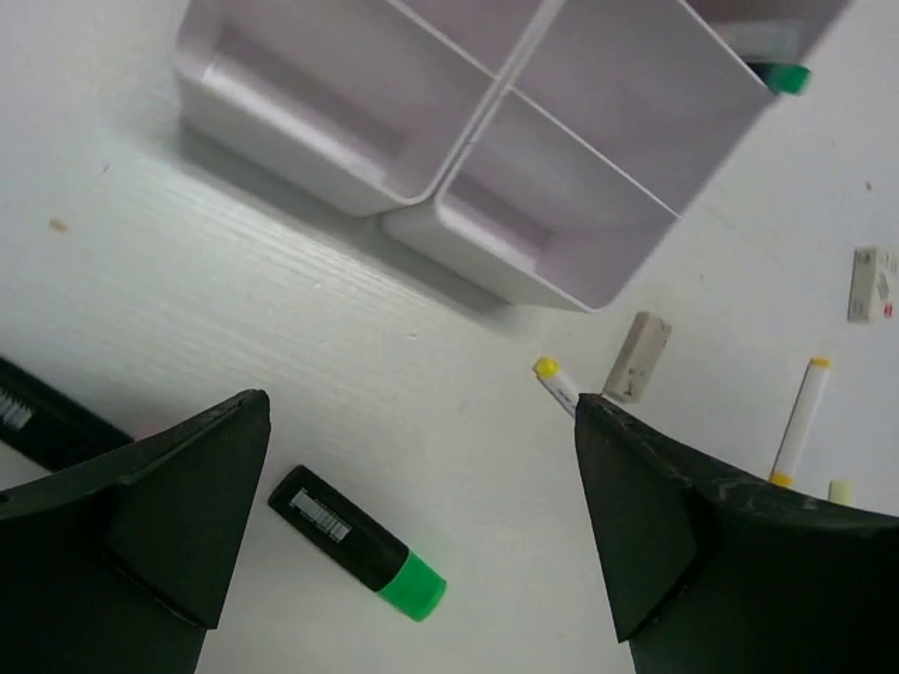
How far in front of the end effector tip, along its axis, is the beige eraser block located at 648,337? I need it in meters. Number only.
0.132
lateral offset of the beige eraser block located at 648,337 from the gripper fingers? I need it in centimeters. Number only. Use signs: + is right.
13.1
